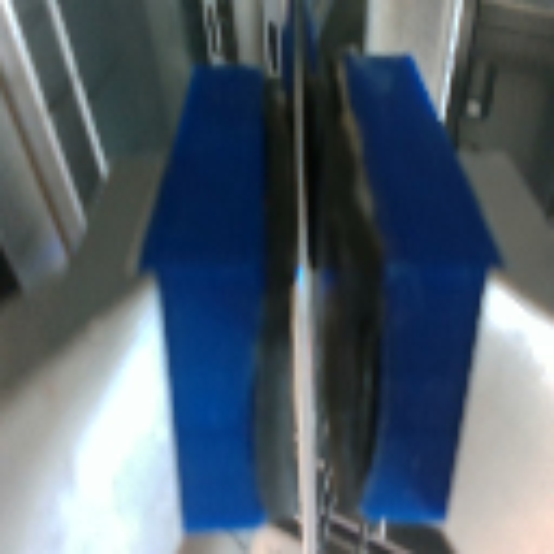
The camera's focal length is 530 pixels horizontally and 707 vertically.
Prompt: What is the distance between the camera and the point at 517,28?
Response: roughly 28.4 cm

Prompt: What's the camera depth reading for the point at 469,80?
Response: roughly 28.7 cm

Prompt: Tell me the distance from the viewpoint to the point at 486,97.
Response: roughly 28.3 cm

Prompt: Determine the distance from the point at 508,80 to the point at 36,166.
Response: roughly 24.5 cm

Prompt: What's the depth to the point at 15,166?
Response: roughly 12.9 cm

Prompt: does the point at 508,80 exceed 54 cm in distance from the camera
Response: no

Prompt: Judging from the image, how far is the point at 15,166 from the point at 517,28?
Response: roughly 25.6 cm

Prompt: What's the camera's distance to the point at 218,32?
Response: roughly 19.7 cm

